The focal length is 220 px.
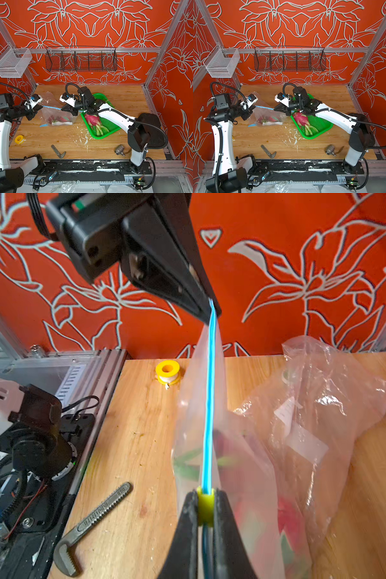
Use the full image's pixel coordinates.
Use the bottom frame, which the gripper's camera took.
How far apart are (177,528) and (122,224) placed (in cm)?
16.4

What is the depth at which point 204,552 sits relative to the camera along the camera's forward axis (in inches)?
2.84

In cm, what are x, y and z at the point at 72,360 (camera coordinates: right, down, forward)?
(-33.0, -6.5, 61.9)

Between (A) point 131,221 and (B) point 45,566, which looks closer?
(A) point 131,221

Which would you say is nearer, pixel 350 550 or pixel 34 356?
pixel 350 550

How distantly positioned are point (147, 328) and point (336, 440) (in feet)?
1.656

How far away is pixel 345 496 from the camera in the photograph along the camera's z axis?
33.8cm

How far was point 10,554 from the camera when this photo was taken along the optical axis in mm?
333

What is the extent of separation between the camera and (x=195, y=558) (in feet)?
0.218

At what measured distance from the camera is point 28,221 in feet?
1.427

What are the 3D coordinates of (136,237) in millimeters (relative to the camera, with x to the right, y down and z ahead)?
(-37, -92, 145)

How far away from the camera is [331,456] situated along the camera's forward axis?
38.1 centimetres

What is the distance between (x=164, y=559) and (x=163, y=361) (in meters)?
0.406

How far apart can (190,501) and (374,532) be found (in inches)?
14.94

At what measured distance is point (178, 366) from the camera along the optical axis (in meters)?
0.535

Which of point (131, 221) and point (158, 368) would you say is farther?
point (158, 368)

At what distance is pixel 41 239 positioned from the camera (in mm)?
457
